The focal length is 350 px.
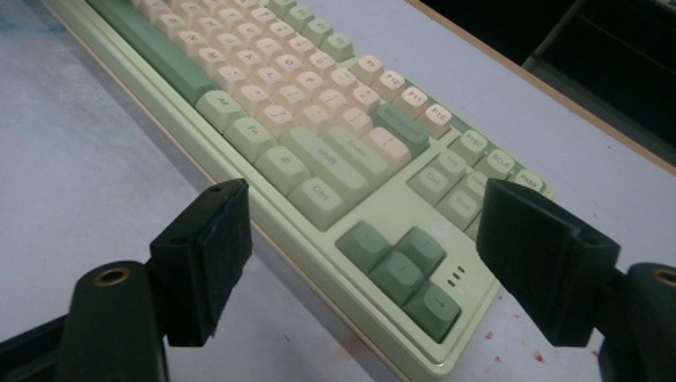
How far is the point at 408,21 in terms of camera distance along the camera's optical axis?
1.337ft

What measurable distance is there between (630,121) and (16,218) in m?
1.764

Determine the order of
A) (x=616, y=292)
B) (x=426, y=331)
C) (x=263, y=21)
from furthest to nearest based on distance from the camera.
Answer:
(x=263, y=21) > (x=426, y=331) > (x=616, y=292)

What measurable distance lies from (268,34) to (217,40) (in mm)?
36

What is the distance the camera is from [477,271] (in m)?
0.161

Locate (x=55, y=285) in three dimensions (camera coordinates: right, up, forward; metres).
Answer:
(-0.103, -0.035, 0.126)

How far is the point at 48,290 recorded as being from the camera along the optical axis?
0.124m

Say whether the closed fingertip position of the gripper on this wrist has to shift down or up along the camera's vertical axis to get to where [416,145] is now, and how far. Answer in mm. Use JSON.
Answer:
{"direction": "up", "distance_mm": 32}

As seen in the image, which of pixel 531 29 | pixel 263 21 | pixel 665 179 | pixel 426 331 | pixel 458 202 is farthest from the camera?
pixel 531 29

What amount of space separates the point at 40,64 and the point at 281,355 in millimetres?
204

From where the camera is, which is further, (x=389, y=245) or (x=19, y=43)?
(x=19, y=43)

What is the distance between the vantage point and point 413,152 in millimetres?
195

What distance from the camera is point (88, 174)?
0.158 m

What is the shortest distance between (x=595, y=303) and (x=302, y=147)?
0.425 ft

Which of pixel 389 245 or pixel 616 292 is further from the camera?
pixel 389 245

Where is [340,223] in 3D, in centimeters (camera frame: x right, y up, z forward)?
(0.1, -1.5, 15.7)

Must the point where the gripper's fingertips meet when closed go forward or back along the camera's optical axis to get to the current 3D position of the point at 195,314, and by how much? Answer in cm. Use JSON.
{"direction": "back", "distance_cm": 4.4}

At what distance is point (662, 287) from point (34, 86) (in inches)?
10.09

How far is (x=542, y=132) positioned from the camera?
331mm

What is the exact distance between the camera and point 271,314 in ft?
0.472

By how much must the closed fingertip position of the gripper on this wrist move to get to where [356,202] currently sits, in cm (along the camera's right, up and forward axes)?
(0.0, 0.1, 5.2)

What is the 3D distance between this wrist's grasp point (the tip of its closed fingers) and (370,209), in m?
0.054

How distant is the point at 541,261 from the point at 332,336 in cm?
9.6

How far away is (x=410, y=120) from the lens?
0.671ft

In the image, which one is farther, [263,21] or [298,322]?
[263,21]

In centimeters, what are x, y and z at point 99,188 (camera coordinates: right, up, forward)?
(-10.7, 0.1, 15.5)

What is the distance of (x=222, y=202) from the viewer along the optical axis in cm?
8.3
